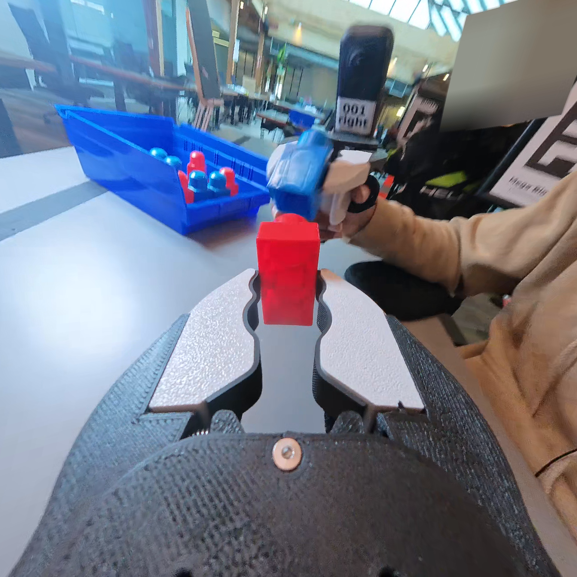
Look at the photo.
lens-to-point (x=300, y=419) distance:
19.9 centimeters
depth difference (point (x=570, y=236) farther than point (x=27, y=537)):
14.8 centimeters
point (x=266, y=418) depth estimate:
19.3 centimeters
